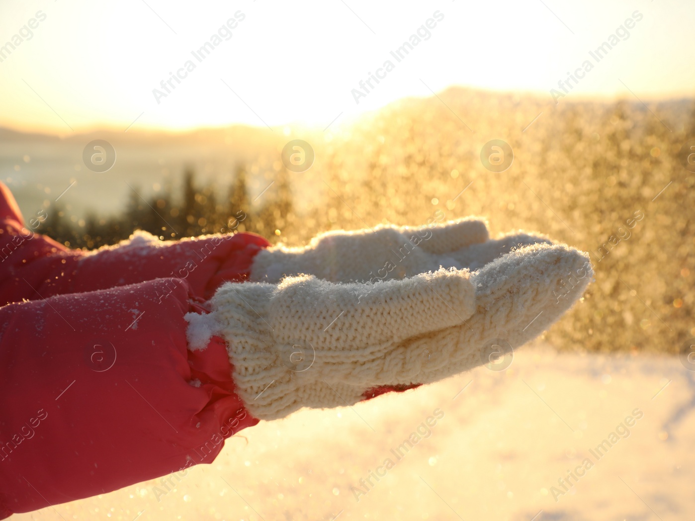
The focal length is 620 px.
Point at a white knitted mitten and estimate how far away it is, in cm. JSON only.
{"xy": [386, 320], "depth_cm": 33.7}
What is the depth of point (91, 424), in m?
0.297
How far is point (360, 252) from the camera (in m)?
0.445
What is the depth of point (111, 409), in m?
0.299
